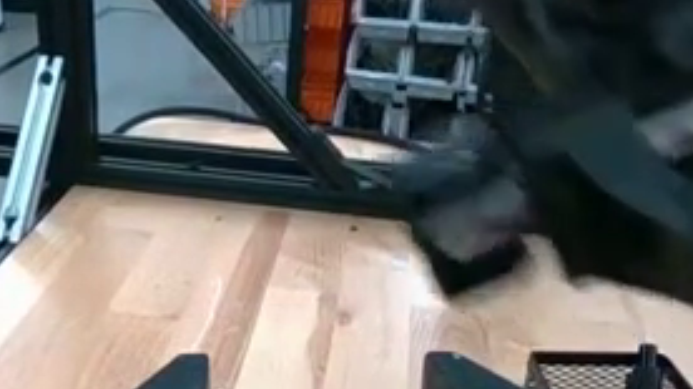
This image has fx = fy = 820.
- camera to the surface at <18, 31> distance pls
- 3.969 m
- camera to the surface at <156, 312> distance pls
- 0.493 m
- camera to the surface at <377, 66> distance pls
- 2.232 m
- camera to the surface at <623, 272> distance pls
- 0.236 m
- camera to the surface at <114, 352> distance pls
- 0.450 m
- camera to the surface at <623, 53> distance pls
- 0.249 m
